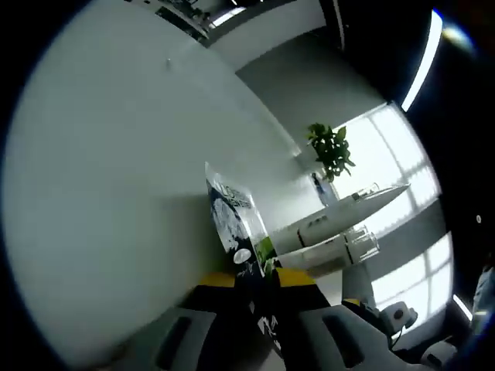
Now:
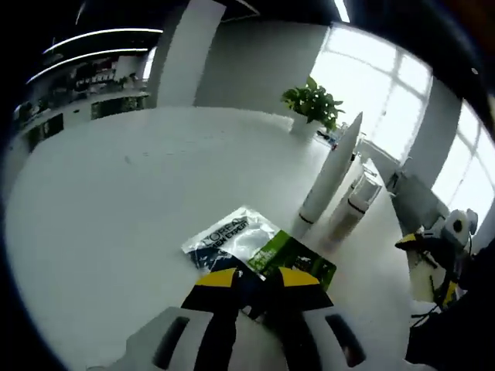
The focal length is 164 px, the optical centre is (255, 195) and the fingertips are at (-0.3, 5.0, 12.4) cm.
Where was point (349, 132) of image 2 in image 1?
[384, 197]
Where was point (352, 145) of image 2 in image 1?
[379, 208]
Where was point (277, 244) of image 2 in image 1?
[267, 247]
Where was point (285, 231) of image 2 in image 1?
[270, 240]
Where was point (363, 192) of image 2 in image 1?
[363, 246]
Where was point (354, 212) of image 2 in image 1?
[346, 259]
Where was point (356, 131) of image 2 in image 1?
[389, 200]
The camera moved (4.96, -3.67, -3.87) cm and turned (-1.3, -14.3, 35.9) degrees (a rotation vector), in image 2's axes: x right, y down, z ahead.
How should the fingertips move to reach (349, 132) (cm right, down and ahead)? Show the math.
In image 1: (384, 197)
Lens distortion: too large to triangulate
Depth by eye: about 13.5 cm
Right of the camera: about 9.4 cm
Down from the camera: about -6.3 cm
From the fingertips = (right, down, depth) - fingertips = (9.4, -6.3, 13.5) - (-0.3, 5.0, 12.4) = (9.7, -11.3, 1.1) cm
Is that point where the fingertips would close? no
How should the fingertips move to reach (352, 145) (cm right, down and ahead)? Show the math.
In image 1: (379, 208)
Lens distortion: too large to triangulate
Depth by eye: about 14.0 cm
Right of the camera: about 9.8 cm
Down from the camera: about -5.0 cm
From the fingertips = (right, down, depth) - fingertips = (9.8, -5.0, 14.0) - (-0.3, 5.0, 12.4) = (10.1, -10.0, 1.6) cm
Is that point where the fingertips would close? no
